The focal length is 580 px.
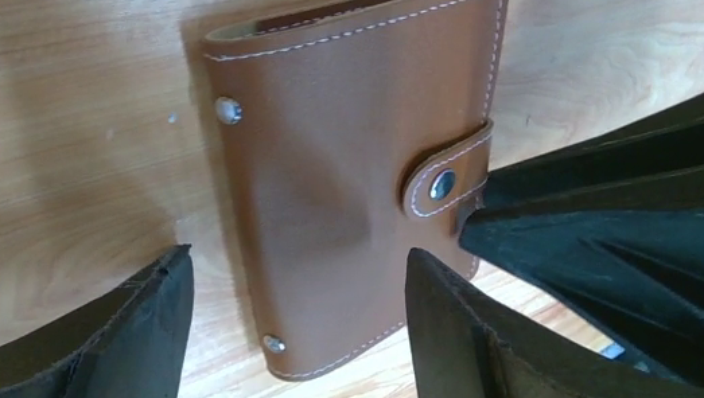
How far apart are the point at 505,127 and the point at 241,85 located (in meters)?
0.12

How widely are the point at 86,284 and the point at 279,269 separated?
0.156ft

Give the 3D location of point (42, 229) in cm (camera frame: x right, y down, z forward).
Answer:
(-6.8, 0.7, 12.3)

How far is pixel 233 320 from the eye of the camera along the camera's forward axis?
0.17 m

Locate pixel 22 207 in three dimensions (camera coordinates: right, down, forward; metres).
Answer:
(-0.070, 0.002, 0.118)

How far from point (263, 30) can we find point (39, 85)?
49mm

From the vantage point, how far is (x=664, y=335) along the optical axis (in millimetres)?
165

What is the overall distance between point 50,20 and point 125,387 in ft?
0.23

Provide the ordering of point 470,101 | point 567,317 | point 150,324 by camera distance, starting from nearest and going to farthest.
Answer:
point 150,324 → point 470,101 → point 567,317

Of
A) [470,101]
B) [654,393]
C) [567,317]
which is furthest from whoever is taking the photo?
[567,317]

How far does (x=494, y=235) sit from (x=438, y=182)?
0.99 inches

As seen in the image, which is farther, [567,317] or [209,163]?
[567,317]

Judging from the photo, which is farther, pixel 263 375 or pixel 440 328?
pixel 263 375

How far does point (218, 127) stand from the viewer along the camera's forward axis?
131 millimetres

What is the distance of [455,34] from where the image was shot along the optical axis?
0.14 meters

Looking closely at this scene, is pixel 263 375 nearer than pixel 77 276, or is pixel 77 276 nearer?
pixel 77 276

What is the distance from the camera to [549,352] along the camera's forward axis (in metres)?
0.09

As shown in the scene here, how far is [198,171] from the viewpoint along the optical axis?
14.1cm

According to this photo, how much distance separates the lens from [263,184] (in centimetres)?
13.7

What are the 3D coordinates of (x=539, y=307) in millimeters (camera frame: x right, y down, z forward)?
(89, 52, 288)

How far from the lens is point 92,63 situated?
11.5 cm

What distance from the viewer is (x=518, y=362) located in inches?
3.22
